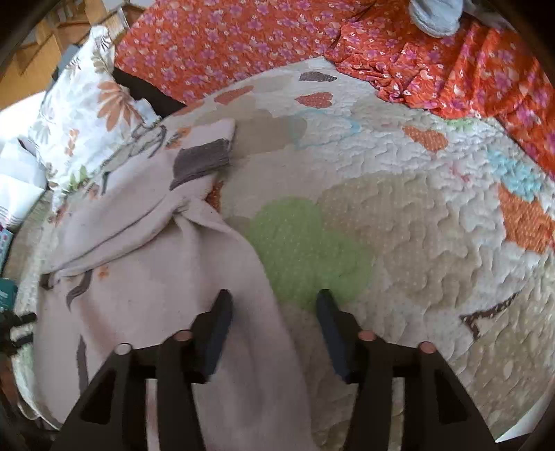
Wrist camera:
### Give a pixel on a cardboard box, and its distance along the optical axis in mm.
There isn't a cardboard box in this view.

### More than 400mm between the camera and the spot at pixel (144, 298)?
no

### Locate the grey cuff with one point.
(201, 161)

